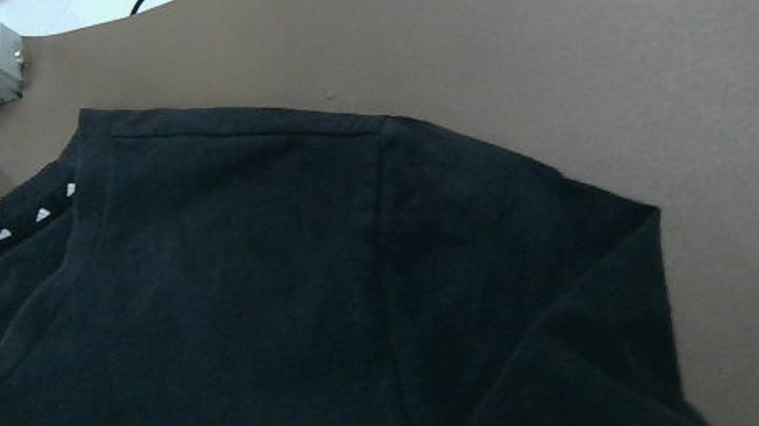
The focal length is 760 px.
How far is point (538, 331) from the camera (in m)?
0.243
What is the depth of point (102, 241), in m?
0.322
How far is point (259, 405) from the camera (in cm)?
27.0
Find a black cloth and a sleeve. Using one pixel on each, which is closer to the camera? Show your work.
Black cloth: at (238, 320), depth ~ 28.6 cm
Sleeve: at (548, 410), depth ~ 22.9 cm
Comparison: 22.9 < 28.6
Closer: sleeve
